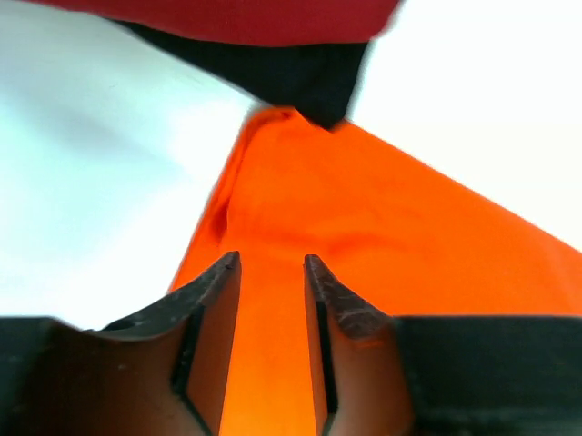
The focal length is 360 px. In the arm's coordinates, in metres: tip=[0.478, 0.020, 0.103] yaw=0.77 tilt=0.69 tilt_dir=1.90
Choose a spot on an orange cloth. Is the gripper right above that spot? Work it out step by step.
Orange cloth: at (419, 244)
Going straight down, the gripper lands at: (230, 213)
Error right in the image ~ 0.146 m
Error up in the image ~ -0.036 m
Image right, in the arm's axes = (cos(yaw), sin(yaw)) = (cos(0.77), sin(0.77)) = (0.718, 0.696)
Image up, in the arm's axes = (-sin(yaw), cos(yaw)) = (-0.696, 0.718)
Move = error right * image right + error up * image up = 0.146 * (0.718, 0.696) + (-0.036) * (-0.696, 0.718) = (0.130, 0.076) m
Goal = tip + move = (0.478, 0.020) + (0.130, 0.076) = (0.608, 0.096) m
Length of the move = sqrt(0.130**2 + 0.076**2) = 0.151 m
Lined up (within 0.02 m)? 0.151 >= 0.02, so no
